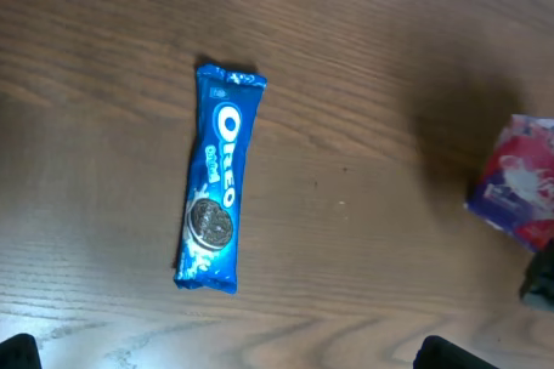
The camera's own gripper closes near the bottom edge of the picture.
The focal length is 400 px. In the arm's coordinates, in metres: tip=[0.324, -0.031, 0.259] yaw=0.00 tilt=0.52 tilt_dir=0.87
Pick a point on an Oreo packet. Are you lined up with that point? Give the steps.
Oreo packet: pixel (230, 90)
Where the gripper would land: (117, 236)
Error right in the image ≈ 0.093 m
Error up in the image ≈ 0.128 m
Image right, in the arm's axes = (cos(yaw), sin(yaw)) = (cos(0.00), sin(0.00)) = (1.000, 0.000)
Image up, in the arm's axes = (-sin(yaw), cos(yaw)) = (0.000, 1.000)
Move = error right × image right + error up × image up = 0.093 × (1.000, 0.000) + 0.128 × (0.000, 1.000) = (0.093, 0.128) m
Goal = tip + move = (0.324, -0.031) + (0.093, 0.128) = (0.417, 0.097) m
Length of the move = √(0.093² + 0.128²) = 0.158 m
Lined up (within 0.02 m)? 0.158 ≥ 0.02, so no
